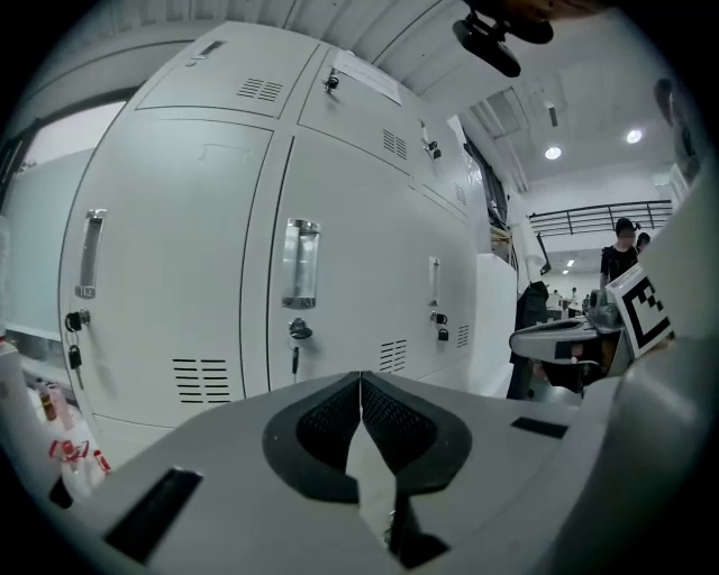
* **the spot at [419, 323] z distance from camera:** 33.4 cm
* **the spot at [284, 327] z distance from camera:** 19.7 cm
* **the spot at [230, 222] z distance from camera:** 16.5 cm
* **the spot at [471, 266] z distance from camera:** 47.6 cm
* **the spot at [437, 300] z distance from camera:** 36.9 cm
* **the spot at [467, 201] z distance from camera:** 49.0 cm
